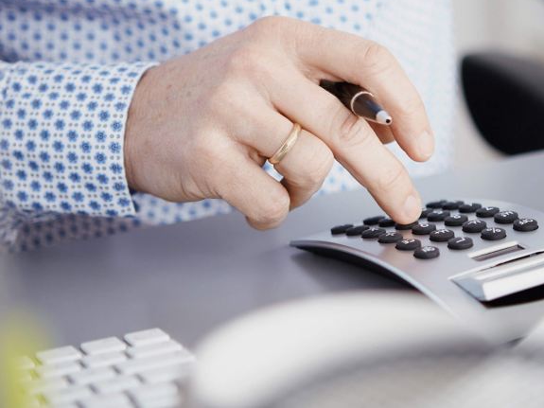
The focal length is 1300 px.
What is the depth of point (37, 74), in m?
0.720
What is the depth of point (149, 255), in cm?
68.2
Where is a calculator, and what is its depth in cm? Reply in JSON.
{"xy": [475, 256], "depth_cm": 59.2}
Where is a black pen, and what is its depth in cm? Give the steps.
Pixel: (358, 101)
Endpoints: (321, 80), (391, 121)
Size in the image = √((391 - 321)² + (121 - 80)²) = 81 px
True size ≈ 3.9 cm
Distance from the camera = focal length · true size / size in the image = 1300 · 3.9 / 81 = 62.6 cm
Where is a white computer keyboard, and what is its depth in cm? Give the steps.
Pixel: (108, 372)
Endpoints: (21, 381), (193, 361)
Size in the image = √((193 - 21)² + (381 - 361)²) = 173 px
True size ≈ 6.9 cm
Distance from the camera = focal length · true size / size in the image = 1300 · 6.9 / 173 = 51.8 cm
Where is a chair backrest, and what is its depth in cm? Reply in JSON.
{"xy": [535, 104], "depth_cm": 100.9}
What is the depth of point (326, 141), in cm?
63.6
